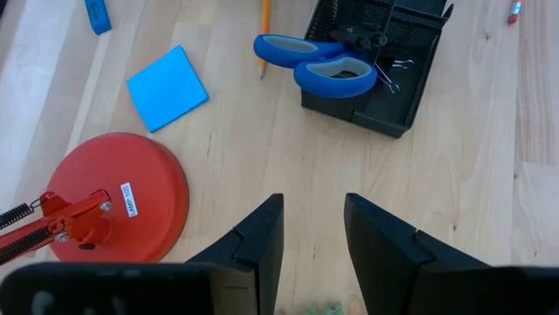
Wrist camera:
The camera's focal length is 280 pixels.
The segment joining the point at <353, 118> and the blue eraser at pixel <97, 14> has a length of 339 millimeters.
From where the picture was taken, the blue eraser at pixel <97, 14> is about 348 millimeters away.
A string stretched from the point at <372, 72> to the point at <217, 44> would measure 221 millimeters.
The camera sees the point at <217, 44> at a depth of 330 millimeters.
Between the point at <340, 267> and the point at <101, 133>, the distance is 301 millimeters.
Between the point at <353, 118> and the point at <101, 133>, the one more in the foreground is the point at <353, 118>.
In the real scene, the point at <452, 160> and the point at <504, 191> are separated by 53 millimeters, point to point.
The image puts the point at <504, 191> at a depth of 266 millimeters.
